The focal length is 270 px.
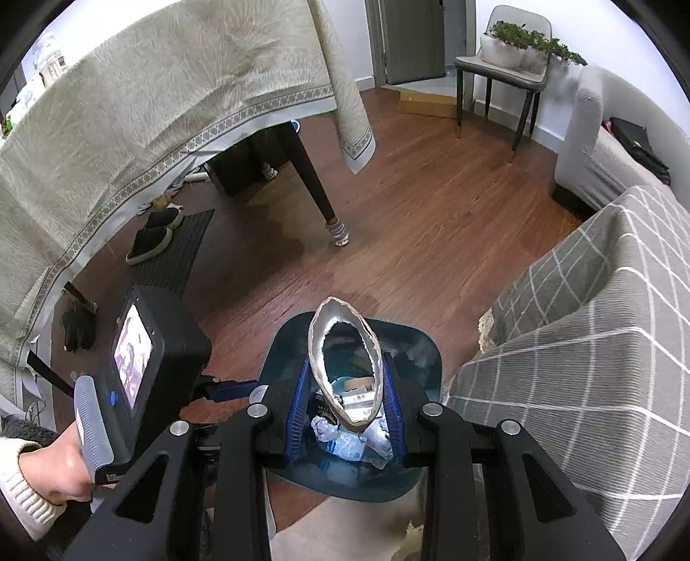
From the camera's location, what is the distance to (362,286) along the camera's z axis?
0.709m

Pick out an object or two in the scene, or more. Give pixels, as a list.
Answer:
- flattened cup [345, 367]

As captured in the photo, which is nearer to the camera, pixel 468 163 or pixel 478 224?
pixel 478 224

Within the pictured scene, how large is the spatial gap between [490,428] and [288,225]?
885 millimetres

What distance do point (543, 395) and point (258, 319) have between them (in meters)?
0.686

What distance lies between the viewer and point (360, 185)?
3.091 feet

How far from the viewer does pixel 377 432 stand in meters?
0.483

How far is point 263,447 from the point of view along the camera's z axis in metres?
0.064

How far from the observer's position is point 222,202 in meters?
1.030

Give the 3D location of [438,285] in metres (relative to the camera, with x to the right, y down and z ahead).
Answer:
(0.253, -0.015, 0.679)

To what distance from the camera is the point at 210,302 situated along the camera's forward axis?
2.465 ft

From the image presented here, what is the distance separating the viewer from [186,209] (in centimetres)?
106.8

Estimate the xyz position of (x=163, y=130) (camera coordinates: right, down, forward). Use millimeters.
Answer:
(-253, -224, 254)

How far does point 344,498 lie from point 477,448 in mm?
243

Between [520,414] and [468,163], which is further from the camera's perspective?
[468,163]

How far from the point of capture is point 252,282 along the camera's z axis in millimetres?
765

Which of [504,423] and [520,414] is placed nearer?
[504,423]

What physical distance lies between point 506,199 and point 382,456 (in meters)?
0.945
